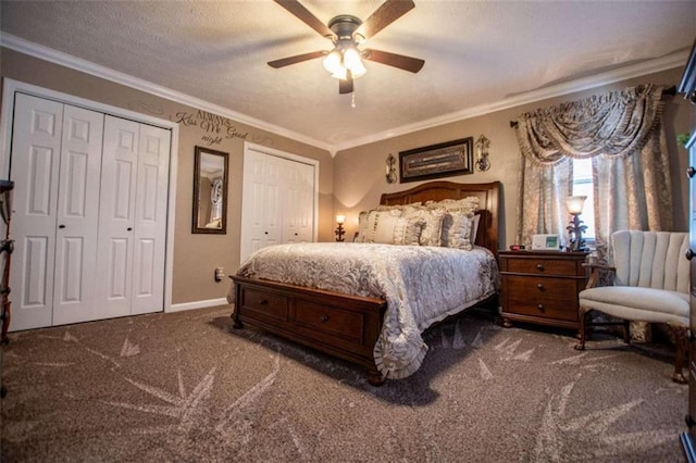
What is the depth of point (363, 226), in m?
3.570
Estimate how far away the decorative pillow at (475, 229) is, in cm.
331.8
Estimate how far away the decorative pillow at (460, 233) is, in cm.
306.1
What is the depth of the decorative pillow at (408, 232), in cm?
303.7
